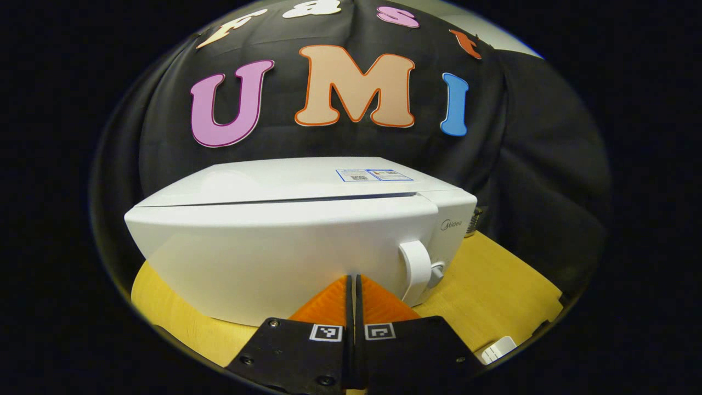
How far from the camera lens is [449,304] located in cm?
23.6

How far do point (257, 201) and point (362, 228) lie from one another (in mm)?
84

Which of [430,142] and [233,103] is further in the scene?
[430,142]

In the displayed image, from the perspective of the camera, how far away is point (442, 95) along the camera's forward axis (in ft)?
1.427

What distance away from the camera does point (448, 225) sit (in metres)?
0.153

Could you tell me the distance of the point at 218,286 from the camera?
0.118m

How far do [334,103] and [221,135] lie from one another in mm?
338

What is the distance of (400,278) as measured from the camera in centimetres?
15.6

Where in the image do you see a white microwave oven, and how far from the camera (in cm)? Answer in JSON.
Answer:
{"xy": [296, 241], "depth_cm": 11.4}

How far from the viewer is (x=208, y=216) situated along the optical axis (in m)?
0.097

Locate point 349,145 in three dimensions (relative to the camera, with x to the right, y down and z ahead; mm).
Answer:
(-3, -177, 464)

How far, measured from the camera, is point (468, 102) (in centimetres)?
45.8

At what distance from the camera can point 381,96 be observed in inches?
16.30

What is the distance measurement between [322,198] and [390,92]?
0.476 metres

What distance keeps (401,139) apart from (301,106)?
30.8 cm

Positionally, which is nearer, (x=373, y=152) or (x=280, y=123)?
(x=280, y=123)

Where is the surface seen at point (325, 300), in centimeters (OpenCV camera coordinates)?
(-1.7, 7.5, 9.9)

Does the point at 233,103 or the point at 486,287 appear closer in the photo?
the point at 486,287
